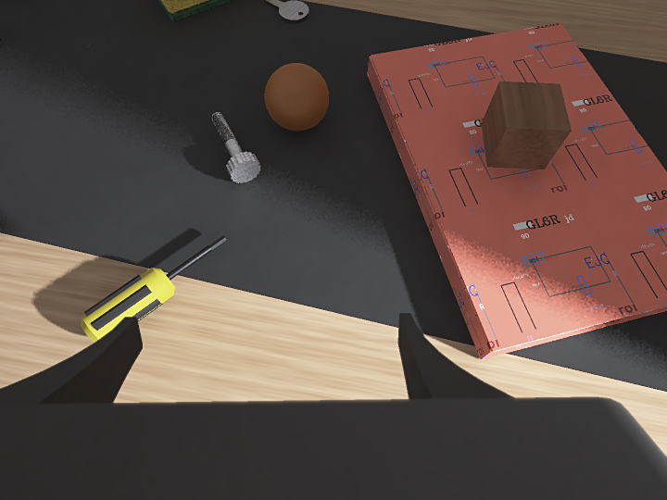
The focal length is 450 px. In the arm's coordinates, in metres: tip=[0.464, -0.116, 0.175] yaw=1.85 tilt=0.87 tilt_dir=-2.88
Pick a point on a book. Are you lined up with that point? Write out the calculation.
Book: pixel (528, 220)
Spot straight below the gripper: (291, 386)
Error right in the picture ≈ 0.127 m
Error up in the picture ≈ 0.084 m
Picture right, in the arm's axes = (cos(yaw), sin(yaw)) = (cos(1.85), sin(1.85)) = (-0.276, 0.961)
Picture up, in the arm's axes = (-sin(yaw), cos(yaw)) = (-0.961, -0.276)
Move = error right * picture right + error up * picture up = 0.127 * (-0.276, 0.961) + 0.084 * (-0.961, -0.276) = (-0.116, 0.099) m
Target = tip + move = (0.464, -0.116) + (-0.116, 0.099) = (0.348, -0.017) m
Length of the move = sqrt((-0.116)^2 + 0.099^2) = 0.153 m
Lined up (within 0.02 m)? 0.153 >= 0.02, so no
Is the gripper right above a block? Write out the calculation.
Block: pixel (524, 125)
Spot straight below the gripper: (291, 386)
Error right in the picture ≈ 0.120 m
Error up in the picture ≈ 0.122 m
Picture right, in the arm's axes = (cos(yaw), sin(yaw)) = (cos(1.85), sin(1.85)) = (-0.276, 0.961)
Picture up, in the arm's axes = (-sin(yaw), cos(yaw)) = (-0.961, -0.276)
Move = error right * picture right + error up * picture up = 0.120 * (-0.276, 0.961) + 0.122 * (-0.961, -0.276) = (-0.150, 0.082) m
Target = tip + move = (0.464, -0.116) + (-0.150, 0.082) = (0.314, -0.034) m
Length of the move = sqrt((-0.150)^2 + 0.082^2) = 0.171 m
Lined up (within 0.02 m)? 0.171 >= 0.02, so no
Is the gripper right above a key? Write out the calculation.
Key: pixel (290, 10)
Spot straight below the gripper: (291, 386)
Error right in the picture ≈ -0.010 m
Error up in the picture ≈ 0.275 m
Picture right, in the arm's axes = (cos(yaw), sin(yaw)) = (cos(1.85), sin(1.85)) = (-0.276, 0.961)
Picture up, in the arm's axes = (-sin(yaw), cos(yaw)) = (-0.961, -0.276)
Move = error right * picture right + error up * picture up = -0.010 * (-0.276, 0.961) + 0.275 * (-0.961, -0.276) = (-0.262, -0.086) m
Target = tip + move = (0.464, -0.116) + (-0.262, -0.086) = (0.202, -0.202) m
Length of the move = sqrt((-0.262)^2 + (-0.086)^2) = 0.276 m
Lined up (within 0.02 m)? 0.276 >= 0.02, so no
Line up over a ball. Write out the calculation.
Ball: pixel (296, 96)
Spot straight below the gripper: (291, 386)
Error right in the picture ≈ 0.000 m
Error up in the picture ≈ 0.157 m
Picture right, in the arm's axes = (cos(yaw), sin(yaw)) = (cos(1.85), sin(1.85)) = (-0.276, 0.961)
Picture up, in the arm's axes = (-sin(yaw), cos(yaw)) = (-0.961, -0.276)
Move = error right * picture right + error up * picture up = 0.000 * (-0.276, 0.961) + 0.157 * (-0.961, -0.276) = (-0.151, -0.043) m
Target = tip + move = (0.464, -0.116) + (-0.151, -0.043) = (0.313, -0.159) m
Length of the move = sqrt((-0.151)^2 + (-0.043)^2) = 0.157 m
Lined up already (within 0.02 m)? 0.157 >= 0.02, so no
